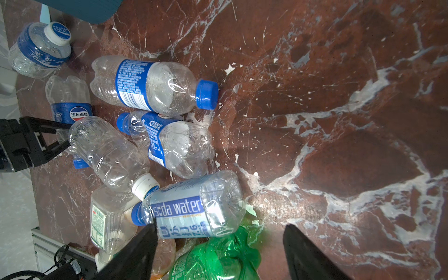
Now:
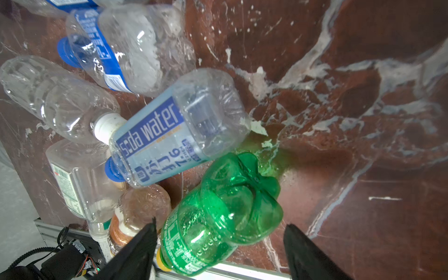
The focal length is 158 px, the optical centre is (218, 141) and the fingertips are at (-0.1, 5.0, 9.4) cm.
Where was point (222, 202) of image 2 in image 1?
[220, 267]
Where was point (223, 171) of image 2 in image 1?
[223, 243]
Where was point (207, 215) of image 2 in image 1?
[208, 274]
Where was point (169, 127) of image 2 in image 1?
[193, 212]
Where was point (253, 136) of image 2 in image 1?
[246, 215]
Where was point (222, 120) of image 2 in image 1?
[228, 215]
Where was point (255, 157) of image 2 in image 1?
[246, 230]
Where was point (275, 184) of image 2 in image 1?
[258, 256]
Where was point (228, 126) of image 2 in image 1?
[231, 218]
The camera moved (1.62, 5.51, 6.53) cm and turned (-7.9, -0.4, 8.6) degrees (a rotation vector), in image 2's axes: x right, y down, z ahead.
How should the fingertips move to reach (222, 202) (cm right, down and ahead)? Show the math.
In image 1: (220, 267)
Lens distortion: small, but non-square pixels can throw off triangulation
Estimated depth ≈ 10.3 cm
Right of the camera ≈ 0.3 cm
Down from the camera ≈ 3.7 cm
From the fingertips = (right, down, depth) - fingertips = (0.3, 3.7, 10.3) - (-0.1, 5.0, 9.4) = (0.4, -1.3, 0.9) cm
Is that point where the fingertips would close? maybe
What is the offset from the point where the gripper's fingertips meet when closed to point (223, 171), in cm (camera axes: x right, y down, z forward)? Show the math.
In image 1: (223, 243)
Lens distortion: small, but non-square pixels can throw off triangulation
Estimated depth ≈ 11.2 cm
Right of the camera = (x - centre x) * depth / focal length = (223 - 218) * 11.2 / 158 = 0.4 cm
Down from the camera = (y - centre y) * depth / focal length = (171 - 141) * 11.2 / 158 = 2.1 cm
From the fingertips = (right, down, depth) - fingertips = (0.4, 2.1, 11.2) - (-0.1, 5.0, 9.4) = (0.5, -2.9, 1.8) cm
Is that point where the fingertips would close? no
